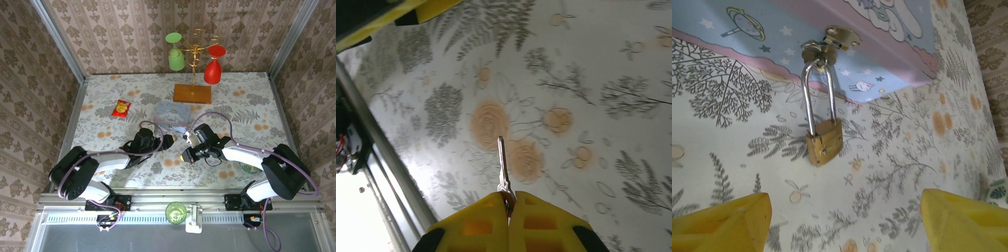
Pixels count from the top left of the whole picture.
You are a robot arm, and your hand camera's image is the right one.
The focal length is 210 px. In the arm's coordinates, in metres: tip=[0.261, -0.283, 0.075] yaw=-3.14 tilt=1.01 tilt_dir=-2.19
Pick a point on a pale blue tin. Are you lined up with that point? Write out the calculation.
Pale blue tin: pixel (892, 37)
Spot straight below the gripper: (786, 198)
Gap right in the image ≈ 0.021 m
Gap up in the image ≈ 0.091 m
Image right, in the arm's axes = (cos(yaw), sin(yaw)) = (cos(-3.14), sin(-3.14)) = (-1.000, -0.002)
Image up, in the arm's axes = (-sin(yaw), cos(yaw)) = (0.002, -1.000)
Move = gap right * image right + gap up * image up = 0.021 * (-1.000, -0.002) + 0.091 * (0.002, -1.000) = (-0.021, -0.091) m
Goal = tip + move = (0.261, -0.283) + (-0.021, -0.091) = (0.240, -0.374) m
Distance to move = sqrt((-0.021)^2 + (-0.091)^2) = 0.093 m
Lined up (within 0.02 m)? 0.093 >= 0.02, so no
